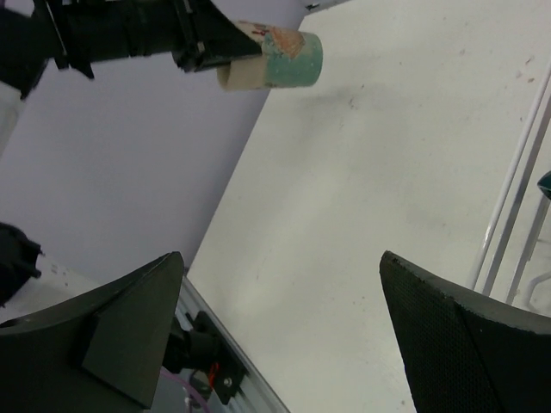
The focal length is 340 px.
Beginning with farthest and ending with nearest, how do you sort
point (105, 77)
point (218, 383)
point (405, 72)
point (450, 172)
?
point (105, 77) → point (218, 383) → point (405, 72) → point (450, 172)

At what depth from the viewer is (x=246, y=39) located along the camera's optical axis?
1.320 ft

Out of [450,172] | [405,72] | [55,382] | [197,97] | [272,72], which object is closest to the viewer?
[55,382]

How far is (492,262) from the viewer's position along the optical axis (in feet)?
1.087

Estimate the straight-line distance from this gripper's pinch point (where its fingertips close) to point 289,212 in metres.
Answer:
0.453

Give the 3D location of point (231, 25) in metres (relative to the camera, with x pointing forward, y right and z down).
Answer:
(0.386, -0.059, -0.215)

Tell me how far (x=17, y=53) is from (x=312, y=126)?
448 millimetres

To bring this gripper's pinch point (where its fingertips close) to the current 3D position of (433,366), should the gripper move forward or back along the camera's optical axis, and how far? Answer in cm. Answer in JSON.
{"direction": "back", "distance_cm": 5.4}

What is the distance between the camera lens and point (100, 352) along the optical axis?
83 mm

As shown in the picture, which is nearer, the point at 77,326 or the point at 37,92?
the point at 77,326

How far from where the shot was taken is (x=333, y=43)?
0.682 m

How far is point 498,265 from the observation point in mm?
329

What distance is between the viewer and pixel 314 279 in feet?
1.659

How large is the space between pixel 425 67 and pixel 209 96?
48.6 centimetres

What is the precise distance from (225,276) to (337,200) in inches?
11.88

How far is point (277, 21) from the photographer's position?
82.6 centimetres

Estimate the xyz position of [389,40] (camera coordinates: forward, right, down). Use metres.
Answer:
(0.559, 0.179, -0.285)

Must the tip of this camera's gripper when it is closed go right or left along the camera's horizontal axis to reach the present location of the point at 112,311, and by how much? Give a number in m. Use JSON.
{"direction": "left", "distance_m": 0.043}

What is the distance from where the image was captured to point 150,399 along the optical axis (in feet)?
0.370

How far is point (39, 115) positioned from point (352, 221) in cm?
60.6

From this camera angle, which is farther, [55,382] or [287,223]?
[287,223]

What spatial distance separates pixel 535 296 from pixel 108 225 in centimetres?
75.7

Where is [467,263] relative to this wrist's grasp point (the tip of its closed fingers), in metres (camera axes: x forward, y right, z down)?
(0.203, 0.195, 0.037)

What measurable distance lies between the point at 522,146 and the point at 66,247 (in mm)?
806

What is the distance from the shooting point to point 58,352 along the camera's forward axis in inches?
2.70

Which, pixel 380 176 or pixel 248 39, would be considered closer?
pixel 248 39

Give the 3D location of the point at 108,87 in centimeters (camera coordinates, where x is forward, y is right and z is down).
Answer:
(67.3, -34.8, -25.0)
